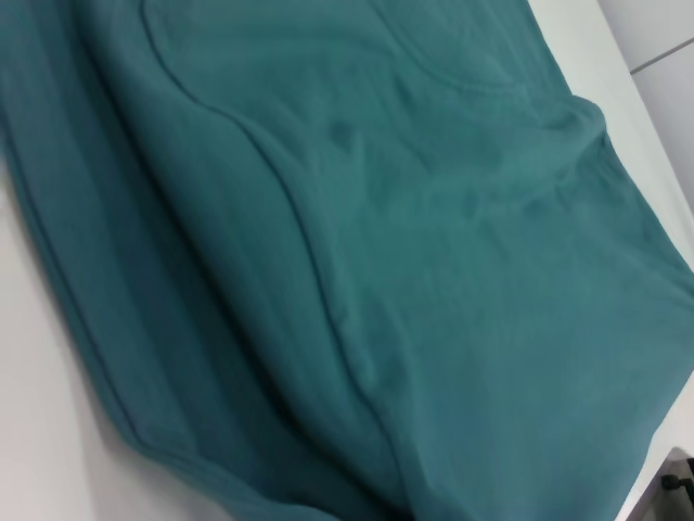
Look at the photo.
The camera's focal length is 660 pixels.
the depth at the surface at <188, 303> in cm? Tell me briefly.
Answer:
The surface at <188, 303> sits 19.3 cm from the camera.
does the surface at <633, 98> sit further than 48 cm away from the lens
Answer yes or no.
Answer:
Yes.
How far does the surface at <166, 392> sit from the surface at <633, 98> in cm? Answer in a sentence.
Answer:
The vector from the surface at <633, 98> to the surface at <166, 392> has a length of 78.1 cm.
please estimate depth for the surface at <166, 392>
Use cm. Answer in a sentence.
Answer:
From where the picture was taken, the surface at <166, 392> is about 17.8 cm away.
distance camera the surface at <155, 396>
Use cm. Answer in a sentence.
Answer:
Relative to the camera, the surface at <155, 396> sits at a depth of 17.5 cm.
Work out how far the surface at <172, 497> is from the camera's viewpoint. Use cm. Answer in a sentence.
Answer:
The z-distance from the camera to the surface at <172, 497> is 16.9 cm.
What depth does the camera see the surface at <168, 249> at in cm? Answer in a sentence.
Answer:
As far as I can tell, the surface at <168, 249> is 19.6 cm from the camera.
